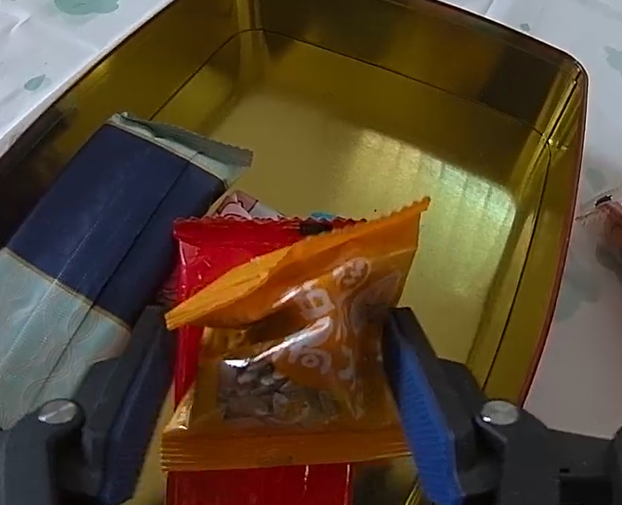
What's the camera depth reading for the point at (333, 392) (millimetres)? Digits only.
111
Which is farther away in this picture, the point at (573, 302) or the point at (503, 114)?
point at (503, 114)
Please give distance of the point at (362, 310) from the point at (326, 70). (Unit: millimetres) Digits only.
163
The point at (582, 319) vs the point at (326, 70): is the first one nearer the camera?
yes
Tell me the distance from the viewpoint to the point at (362, 310). (Unit: millimetres) Digits only.
112
Depth of the point at (411, 175) from the viewer (millimetres)? Digits only.
208
Calculate the distance from the point at (573, 302) to the point at (503, 114). (Unit: millimetres) Digits only.
95
